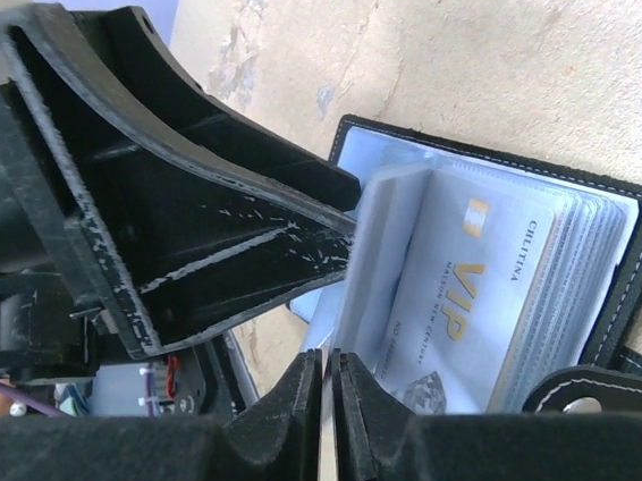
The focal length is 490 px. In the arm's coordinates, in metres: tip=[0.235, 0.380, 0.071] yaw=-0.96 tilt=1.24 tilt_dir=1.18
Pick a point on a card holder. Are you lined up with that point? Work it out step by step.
Card holder: pixel (614, 381)
Spot straight below the gripper: (425, 365)
Gap right in the picture ≈ 0.068 m
Gap up in the picture ≈ -0.001 m
Picture right, in the arm's axes = (cos(yaw), sin(yaw)) = (cos(-0.96), sin(-0.96)) = (0.574, -0.819)
Picture up, in the arm's axes = (-sin(yaw), cos(yaw)) = (0.819, 0.574)
Move = gap right × picture right + gap up × picture up = 0.068 × (0.574, -0.819) + (-0.001) × (0.819, 0.574) = (0.038, -0.056) m
New position = tip + move = (0.235, 0.380) + (0.038, -0.056) = (0.273, 0.324) m
Length of the move = √(0.038² + (-0.056)²) = 0.068 m
Lined up (within 0.02 m)? 0.068 ≥ 0.02, so no
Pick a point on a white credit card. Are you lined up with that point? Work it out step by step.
White credit card: pixel (483, 222)
Spot straight below the gripper: (425, 365)
Gap right in the picture ≈ 0.030 m
Gap up in the picture ≈ 0.043 m
Picture right, in the arm's axes = (cos(yaw), sin(yaw)) = (cos(-0.96), sin(-0.96)) = (0.574, -0.819)
Picture up, in the arm's axes = (-sin(yaw), cos(yaw)) = (0.819, 0.574)
Move = gap right × picture right + gap up × picture up = 0.030 × (0.574, -0.819) + 0.043 × (0.819, 0.574) = (0.052, 0.000) m
New position = tip + move = (0.235, 0.380) + (0.052, 0.000) = (0.287, 0.380) m
Length of the move = √(0.052² + 0.000²) = 0.052 m
Lined up (within 0.02 m)? 0.052 ≥ 0.02, so no
